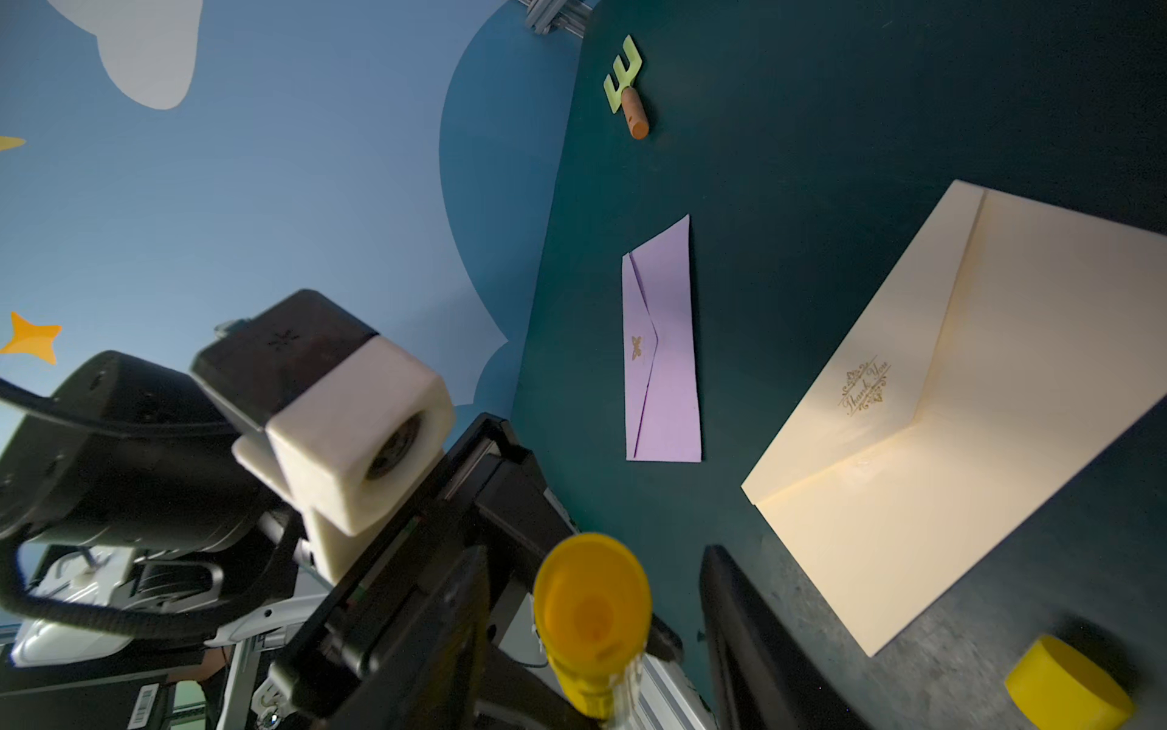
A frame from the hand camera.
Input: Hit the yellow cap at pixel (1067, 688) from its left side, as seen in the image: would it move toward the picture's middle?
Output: No
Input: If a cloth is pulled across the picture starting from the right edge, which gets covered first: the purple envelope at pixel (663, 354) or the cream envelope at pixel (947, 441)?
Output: The cream envelope
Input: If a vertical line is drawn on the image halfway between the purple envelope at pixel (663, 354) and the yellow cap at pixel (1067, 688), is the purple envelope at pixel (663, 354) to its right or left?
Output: Left
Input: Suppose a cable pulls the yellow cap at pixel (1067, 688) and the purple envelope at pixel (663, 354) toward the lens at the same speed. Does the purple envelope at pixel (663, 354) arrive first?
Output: No
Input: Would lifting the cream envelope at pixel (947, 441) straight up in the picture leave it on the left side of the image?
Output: No
